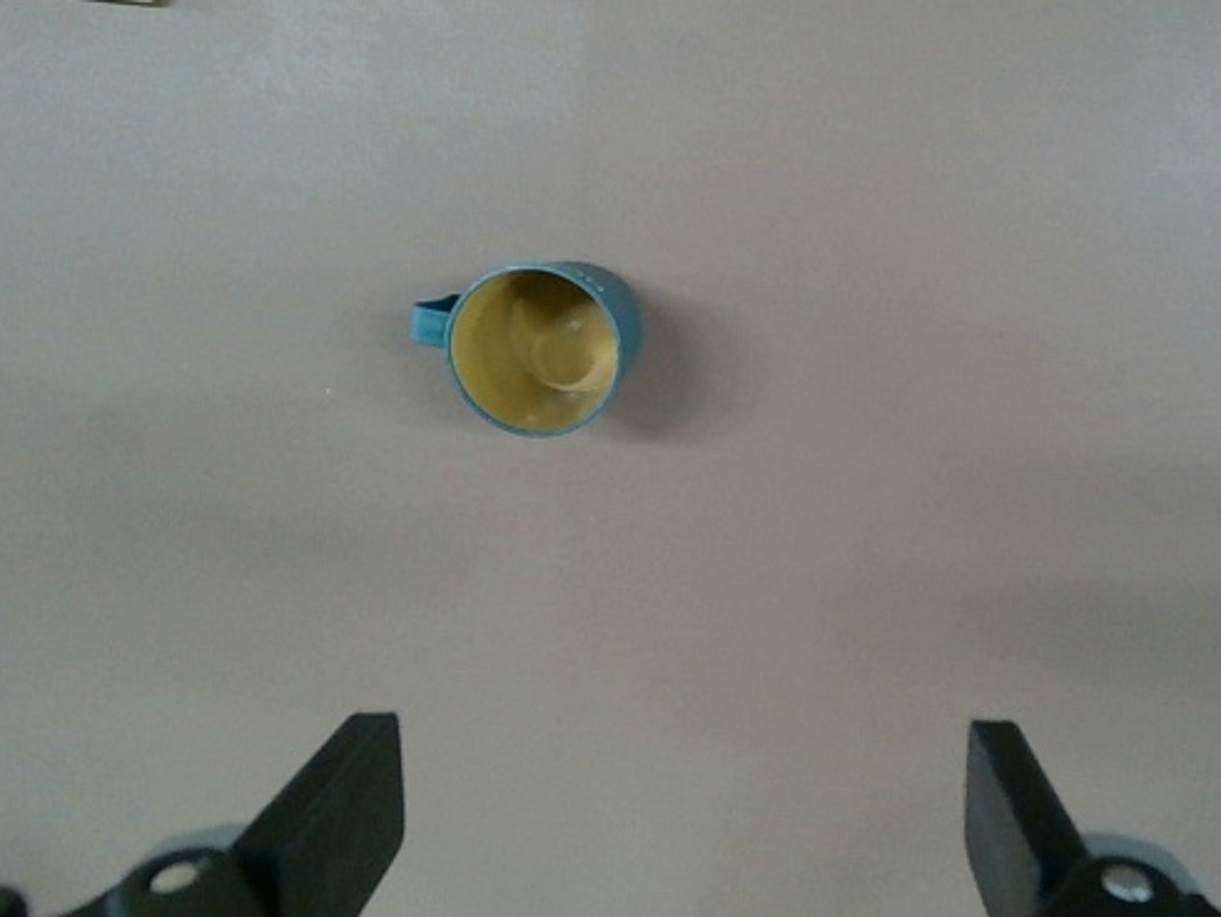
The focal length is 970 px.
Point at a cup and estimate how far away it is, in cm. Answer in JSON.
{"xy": [536, 337], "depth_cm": 54.3}
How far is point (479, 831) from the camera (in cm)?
60.5
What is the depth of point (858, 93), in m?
0.514
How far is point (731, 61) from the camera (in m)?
0.514
